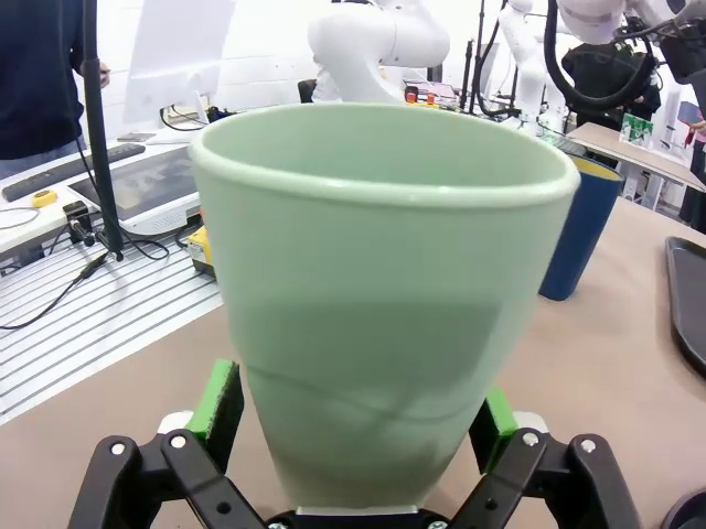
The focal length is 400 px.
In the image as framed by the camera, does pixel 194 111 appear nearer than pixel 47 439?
No

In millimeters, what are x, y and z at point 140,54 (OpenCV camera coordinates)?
(-530, -544, 784)

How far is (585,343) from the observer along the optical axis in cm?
27.4

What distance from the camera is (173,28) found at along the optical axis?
85.0 cm

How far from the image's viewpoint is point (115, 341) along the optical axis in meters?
0.431

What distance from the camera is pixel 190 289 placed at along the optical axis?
53.8cm

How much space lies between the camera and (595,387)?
234mm

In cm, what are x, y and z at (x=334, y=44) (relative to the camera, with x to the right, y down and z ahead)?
(-3.1, -36.3, 56.0)

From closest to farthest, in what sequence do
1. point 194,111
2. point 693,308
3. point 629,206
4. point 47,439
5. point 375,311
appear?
point 375,311, point 47,439, point 693,308, point 629,206, point 194,111

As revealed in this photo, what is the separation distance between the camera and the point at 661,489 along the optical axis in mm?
159

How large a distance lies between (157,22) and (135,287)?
28.01 inches

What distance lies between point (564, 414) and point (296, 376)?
0.695 feet

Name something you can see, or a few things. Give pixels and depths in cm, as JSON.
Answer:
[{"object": "tumbler", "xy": [580, 230], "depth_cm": 28.1}]

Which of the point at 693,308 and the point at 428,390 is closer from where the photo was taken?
the point at 428,390

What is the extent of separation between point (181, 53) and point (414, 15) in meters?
0.744

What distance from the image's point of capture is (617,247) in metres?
0.433

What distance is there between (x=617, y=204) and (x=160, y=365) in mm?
711

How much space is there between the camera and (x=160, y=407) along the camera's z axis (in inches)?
7.96
